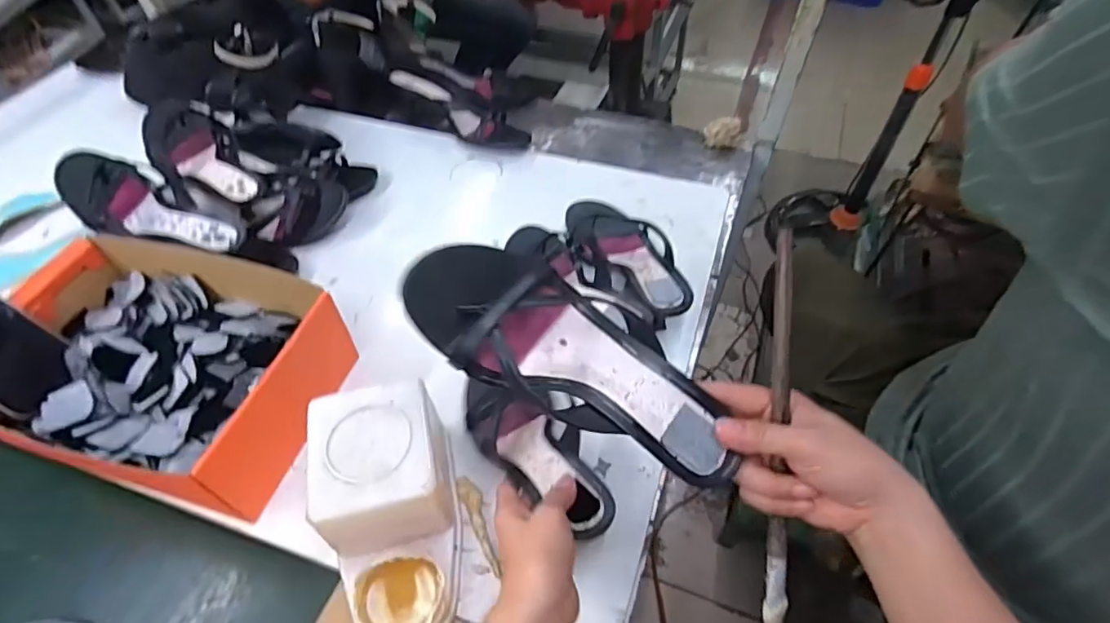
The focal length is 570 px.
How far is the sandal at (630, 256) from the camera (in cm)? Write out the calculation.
Edge pixels: (565, 224), (693, 299)
Actual span parallel to the image plane: about 17.5 cm
Span in the image = sqrt((693 - 565)^2 + (299 - 224)^2) = 148 px
Depth = focal length * actual span / span in the image = 570 * 17.5 / 148 = 67.4 cm
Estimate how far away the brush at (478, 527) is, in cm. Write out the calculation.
Edge pixels: (464, 477), (497, 578)
Actual span parallel to the image plane: about 9.4 cm
Span in the image = sqrt((497 - 464)^2 + (578 - 477)^2) = 106 px
Depth = focal length * actual span / span in the image = 570 * 9.4 / 106 = 50.5 cm
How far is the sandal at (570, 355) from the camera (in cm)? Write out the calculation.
Edge pixels: (402, 291), (737, 456)
Actual span parallel to the image plane: about 24.9 cm
Span in the image = sqrt((737 - 402)^2 + (456 - 291)^2) = 373 px
Depth = focal length * actual span / span in the image = 570 * 24.9 / 373 = 38.1 cm
